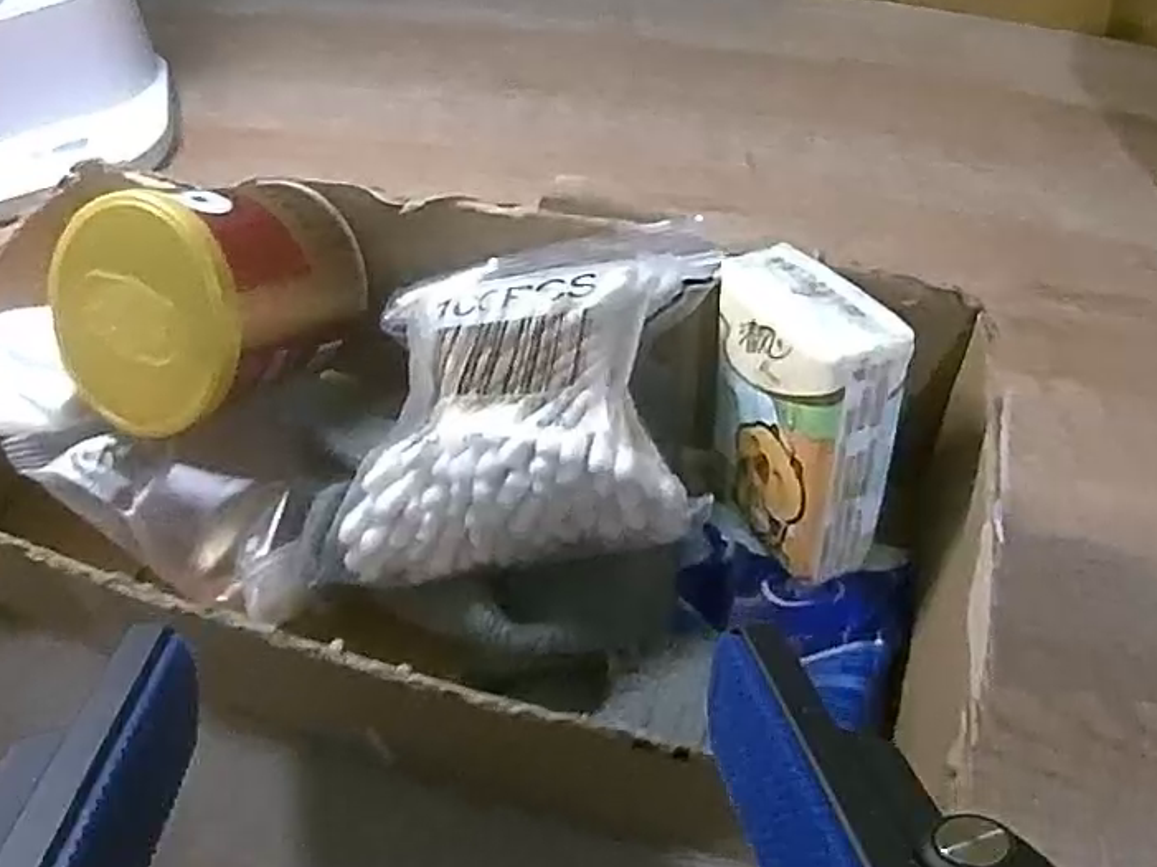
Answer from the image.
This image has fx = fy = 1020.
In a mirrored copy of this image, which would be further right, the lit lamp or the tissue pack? The lit lamp.
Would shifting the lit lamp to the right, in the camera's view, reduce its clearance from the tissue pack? Yes.
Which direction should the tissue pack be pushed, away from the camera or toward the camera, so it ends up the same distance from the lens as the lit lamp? Away from the camera.
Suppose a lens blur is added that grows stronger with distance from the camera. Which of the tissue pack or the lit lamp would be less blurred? The tissue pack.
